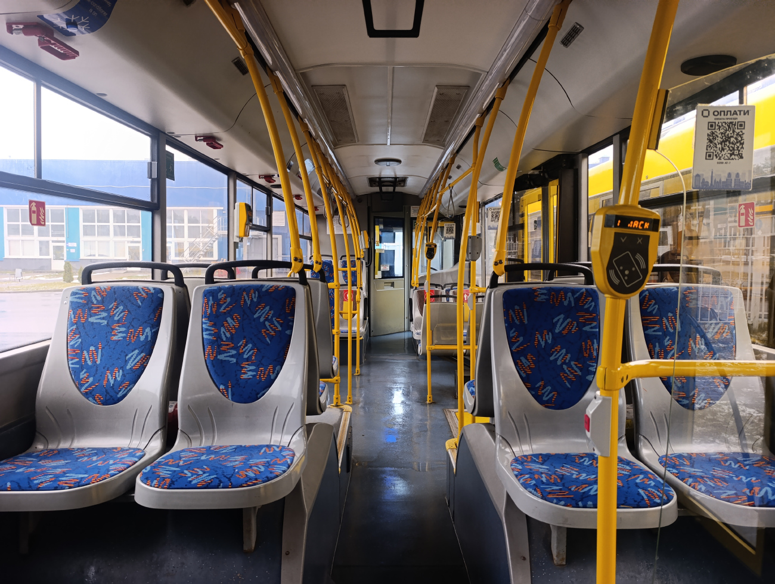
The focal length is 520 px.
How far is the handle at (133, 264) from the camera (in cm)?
184.0
